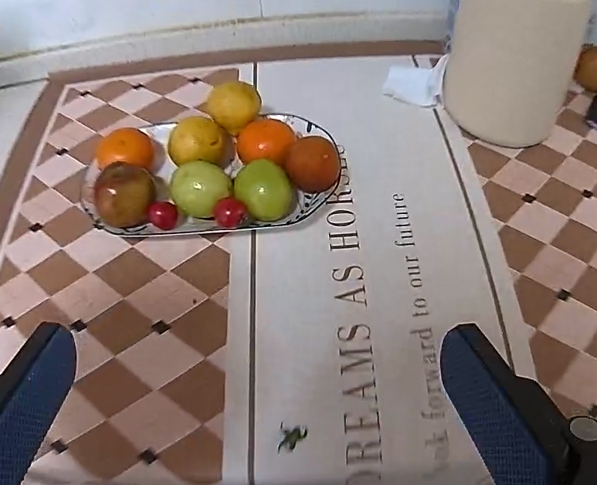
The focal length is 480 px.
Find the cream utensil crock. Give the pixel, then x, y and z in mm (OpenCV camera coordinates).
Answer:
(515, 57), at (231, -185, 435)

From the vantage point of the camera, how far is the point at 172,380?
393 millimetres

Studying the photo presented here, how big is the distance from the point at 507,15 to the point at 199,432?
1.571 feet

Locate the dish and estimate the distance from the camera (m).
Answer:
(106, 221), 0.443 m

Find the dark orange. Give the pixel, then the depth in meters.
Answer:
(312, 163), 0.445 meters

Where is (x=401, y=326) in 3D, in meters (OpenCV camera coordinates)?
(0.092, 0.075, 0.416)

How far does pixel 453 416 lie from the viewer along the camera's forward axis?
36.7 cm

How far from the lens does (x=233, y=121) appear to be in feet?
1.601

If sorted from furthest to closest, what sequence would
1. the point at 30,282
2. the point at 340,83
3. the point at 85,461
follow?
the point at 340,83, the point at 30,282, the point at 85,461

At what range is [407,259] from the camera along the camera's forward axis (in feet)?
1.489

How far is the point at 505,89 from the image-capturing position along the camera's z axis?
46.9 centimetres

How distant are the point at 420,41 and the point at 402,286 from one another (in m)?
0.415

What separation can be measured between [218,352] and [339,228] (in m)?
0.170

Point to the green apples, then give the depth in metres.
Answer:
(264, 190), 0.439 metres

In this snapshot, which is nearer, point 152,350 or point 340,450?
point 340,450

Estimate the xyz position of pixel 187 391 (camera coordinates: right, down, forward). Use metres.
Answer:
(-0.092, 0.129, 0.387)

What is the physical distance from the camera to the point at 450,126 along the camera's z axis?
1.817 feet

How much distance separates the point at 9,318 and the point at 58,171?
203mm

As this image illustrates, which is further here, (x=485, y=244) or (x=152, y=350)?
(x=485, y=244)

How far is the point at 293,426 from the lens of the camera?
0.369 meters

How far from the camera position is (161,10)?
1.971ft
